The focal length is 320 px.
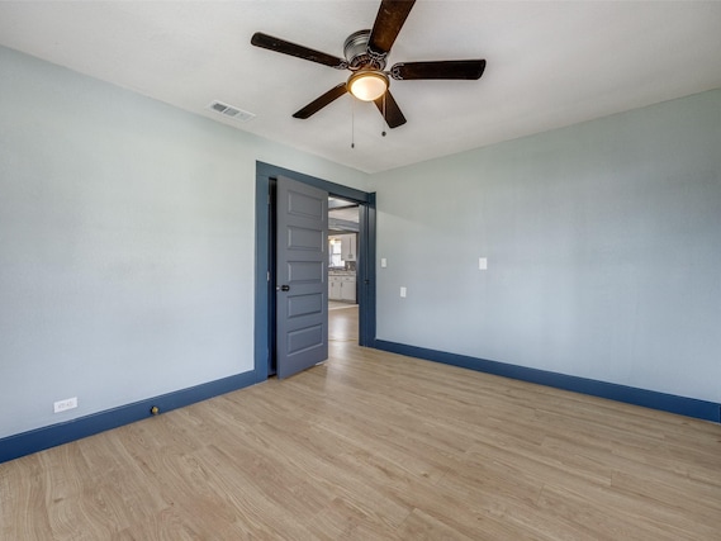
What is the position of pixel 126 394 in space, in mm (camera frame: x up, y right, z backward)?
(-947, -1790, -2388)

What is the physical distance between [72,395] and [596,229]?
14.6ft

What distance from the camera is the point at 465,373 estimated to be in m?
3.62

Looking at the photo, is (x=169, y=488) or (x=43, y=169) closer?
(x=169, y=488)

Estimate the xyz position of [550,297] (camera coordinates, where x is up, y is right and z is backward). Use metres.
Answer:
(-0.27, 1.92, -3.23)

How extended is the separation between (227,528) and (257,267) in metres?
2.23

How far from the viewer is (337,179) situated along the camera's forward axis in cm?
425

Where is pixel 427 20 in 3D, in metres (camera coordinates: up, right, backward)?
(1.38, 0.37, -1.76)

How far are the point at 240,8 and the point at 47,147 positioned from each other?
1598mm

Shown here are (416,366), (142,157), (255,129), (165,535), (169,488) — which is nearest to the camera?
(165,535)

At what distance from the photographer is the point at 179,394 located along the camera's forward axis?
2662 millimetres

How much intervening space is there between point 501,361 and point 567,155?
2227 mm

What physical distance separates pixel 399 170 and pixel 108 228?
3.40 m

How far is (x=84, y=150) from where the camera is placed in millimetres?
2210

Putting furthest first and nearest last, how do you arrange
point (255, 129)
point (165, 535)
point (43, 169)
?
point (255, 129) → point (43, 169) → point (165, 535)

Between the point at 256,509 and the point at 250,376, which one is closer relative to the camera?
the point at 256,509

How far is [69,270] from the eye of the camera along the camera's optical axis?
2149mm

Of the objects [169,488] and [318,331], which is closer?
[169,488]

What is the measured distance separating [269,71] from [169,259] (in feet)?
5.51

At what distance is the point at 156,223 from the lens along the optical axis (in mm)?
2562

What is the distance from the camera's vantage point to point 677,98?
8.58ft

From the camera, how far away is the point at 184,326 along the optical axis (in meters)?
2.74

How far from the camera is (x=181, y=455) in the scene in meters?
1.99
